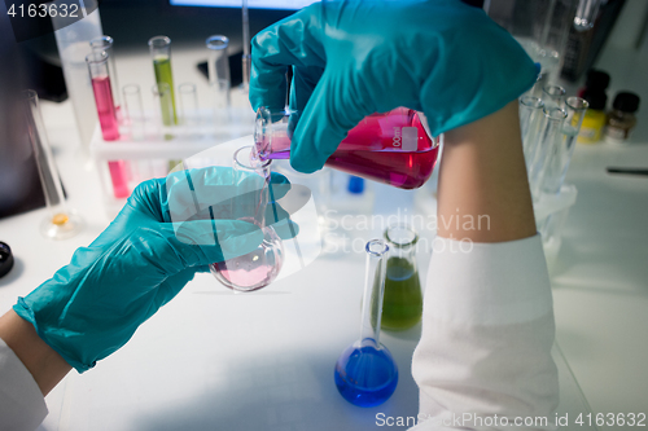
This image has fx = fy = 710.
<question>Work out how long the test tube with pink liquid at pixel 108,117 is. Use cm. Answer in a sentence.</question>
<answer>Lengthwise, the test tube with pink liquid at pixel 108,117 comes in at around 14.6 centimetres.</answer>
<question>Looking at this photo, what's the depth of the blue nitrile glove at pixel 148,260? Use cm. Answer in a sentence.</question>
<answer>The camera sees the blue nitrile glove at pixel 148,260 at a depth of 53.3 centimetres.</answer>
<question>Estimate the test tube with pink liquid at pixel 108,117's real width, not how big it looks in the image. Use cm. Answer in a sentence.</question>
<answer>The test tube with pink liquid at pixel 108,117 is approximately 1.7 centimetres in width.</answer>
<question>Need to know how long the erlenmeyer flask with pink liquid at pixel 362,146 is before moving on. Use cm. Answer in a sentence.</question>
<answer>Lengthwise, the erlenmeyer flask with pink liquid at pixel 362,146 comes in at around 14.0 centimetres.</answer>
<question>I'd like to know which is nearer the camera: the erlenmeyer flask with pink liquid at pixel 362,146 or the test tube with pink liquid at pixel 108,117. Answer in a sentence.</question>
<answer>The nearer to the camera, of the erlenmeyer flask with pink liquid at pixel 362,146 and the test tube with pink liquid at pixel 108,117, is the erlenmeyer flask with pink liquid.</answer>
